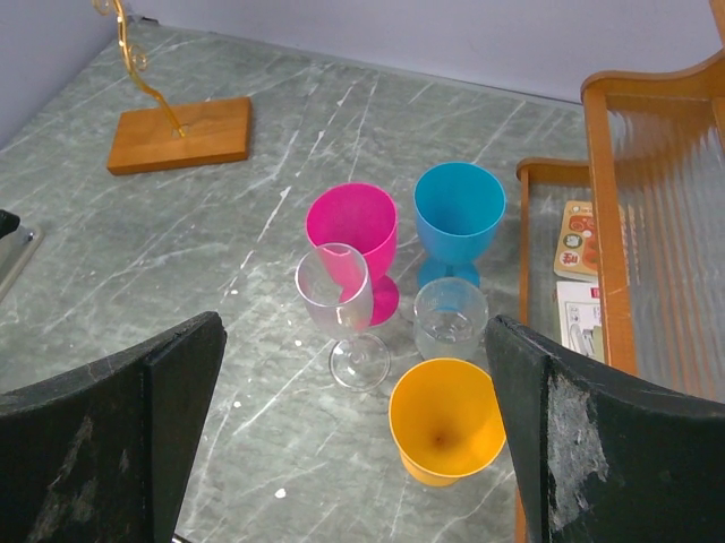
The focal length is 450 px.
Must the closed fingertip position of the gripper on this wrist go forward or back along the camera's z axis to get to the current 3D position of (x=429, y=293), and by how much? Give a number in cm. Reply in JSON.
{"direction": "forward", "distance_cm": 28.0}

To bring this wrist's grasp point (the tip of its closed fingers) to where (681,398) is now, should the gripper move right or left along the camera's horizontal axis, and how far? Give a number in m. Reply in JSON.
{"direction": "right", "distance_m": 0.059}

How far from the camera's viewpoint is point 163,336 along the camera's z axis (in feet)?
0.376

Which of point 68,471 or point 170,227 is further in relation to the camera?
point 170,227

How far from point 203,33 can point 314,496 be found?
82.8 cm

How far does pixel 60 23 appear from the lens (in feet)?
2.559

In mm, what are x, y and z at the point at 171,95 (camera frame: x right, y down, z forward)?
(-343, -297, 760)

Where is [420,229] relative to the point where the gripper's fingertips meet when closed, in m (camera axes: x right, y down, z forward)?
(0.050, -0.054, 0.268)

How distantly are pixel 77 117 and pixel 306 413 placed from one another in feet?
2.154

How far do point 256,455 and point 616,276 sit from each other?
389mm

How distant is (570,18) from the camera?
59.1 centimetres

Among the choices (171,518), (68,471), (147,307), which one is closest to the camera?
(68,471)

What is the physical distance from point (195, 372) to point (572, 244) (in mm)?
515

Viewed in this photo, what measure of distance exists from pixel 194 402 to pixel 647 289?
0.378 meters

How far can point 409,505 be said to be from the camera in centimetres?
43.3

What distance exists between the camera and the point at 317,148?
2.203 feet

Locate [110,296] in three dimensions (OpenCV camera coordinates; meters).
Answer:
(-0.339, 0.037, 0.574)

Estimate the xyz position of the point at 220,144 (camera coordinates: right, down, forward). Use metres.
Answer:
(-0.225, -0.186, 0.664)

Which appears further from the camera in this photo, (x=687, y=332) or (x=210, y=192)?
(x=210, y=192)

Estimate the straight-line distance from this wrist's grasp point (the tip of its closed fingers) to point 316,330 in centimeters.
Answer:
38.9

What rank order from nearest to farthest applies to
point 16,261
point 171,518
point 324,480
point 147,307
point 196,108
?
point 171,518 → point 324,480 → point 147,307 → point 16,261 → point 196,108

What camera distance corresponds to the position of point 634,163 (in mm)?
435

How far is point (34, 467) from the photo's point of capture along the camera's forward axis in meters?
0.063

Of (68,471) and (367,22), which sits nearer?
(68,471)

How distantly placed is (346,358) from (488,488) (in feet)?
0.652

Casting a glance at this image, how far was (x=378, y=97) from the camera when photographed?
71.5cm

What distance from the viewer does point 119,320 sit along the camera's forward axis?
0.556m
